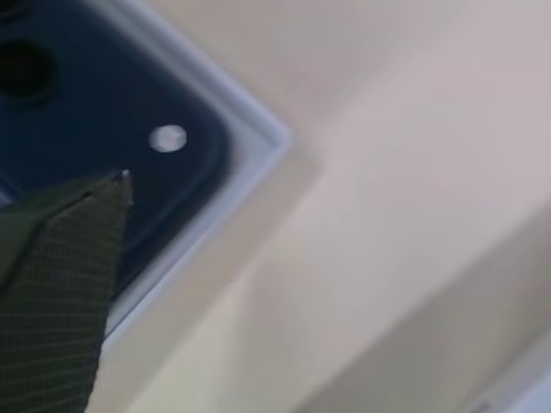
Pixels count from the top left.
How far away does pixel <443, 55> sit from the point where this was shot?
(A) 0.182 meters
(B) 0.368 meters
A
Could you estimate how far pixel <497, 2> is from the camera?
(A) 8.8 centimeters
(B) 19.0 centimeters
B
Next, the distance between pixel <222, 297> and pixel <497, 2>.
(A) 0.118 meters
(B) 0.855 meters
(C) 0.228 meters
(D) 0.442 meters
A
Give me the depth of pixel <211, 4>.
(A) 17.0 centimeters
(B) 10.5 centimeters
A
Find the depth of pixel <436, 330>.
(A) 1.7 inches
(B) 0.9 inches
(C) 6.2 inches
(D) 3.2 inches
C
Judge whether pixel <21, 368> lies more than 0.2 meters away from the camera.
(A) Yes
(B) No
B
